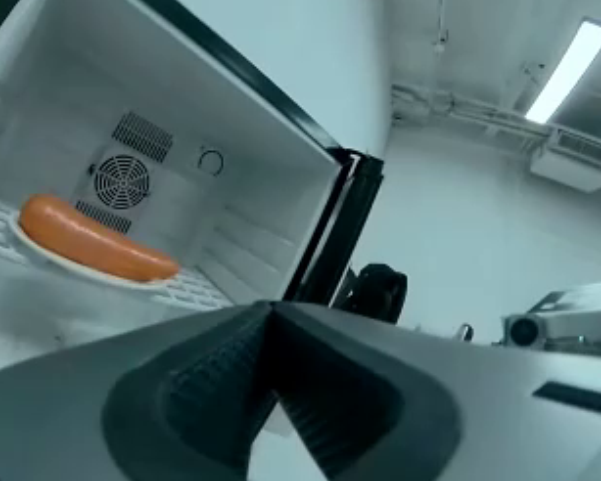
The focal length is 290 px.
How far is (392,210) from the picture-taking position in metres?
3.829

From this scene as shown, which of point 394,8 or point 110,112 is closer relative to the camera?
point 110,112

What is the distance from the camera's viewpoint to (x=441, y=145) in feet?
12.350

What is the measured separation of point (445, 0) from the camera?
1.779 meters

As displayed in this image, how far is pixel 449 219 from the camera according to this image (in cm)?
363.6

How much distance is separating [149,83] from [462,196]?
4.044 m

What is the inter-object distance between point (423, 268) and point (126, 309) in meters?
3.653

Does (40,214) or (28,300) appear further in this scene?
(28,300)

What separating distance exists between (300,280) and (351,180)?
0.146 m

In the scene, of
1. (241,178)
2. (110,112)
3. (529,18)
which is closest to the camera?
(110,112)

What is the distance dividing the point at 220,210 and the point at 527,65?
10.475ft

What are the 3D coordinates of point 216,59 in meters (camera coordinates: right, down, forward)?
(-0.074, -0.158, 0.221)

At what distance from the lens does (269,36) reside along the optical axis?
37.84 inches

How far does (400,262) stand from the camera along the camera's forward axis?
3.722 metres

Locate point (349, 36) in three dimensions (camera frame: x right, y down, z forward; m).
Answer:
(0.348, -1.273, 1.575)

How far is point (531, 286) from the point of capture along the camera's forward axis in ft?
10.774

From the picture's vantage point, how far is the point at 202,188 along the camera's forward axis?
490 mm

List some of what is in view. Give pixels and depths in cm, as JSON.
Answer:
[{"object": "food", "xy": [91, 243], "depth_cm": 25.2}]
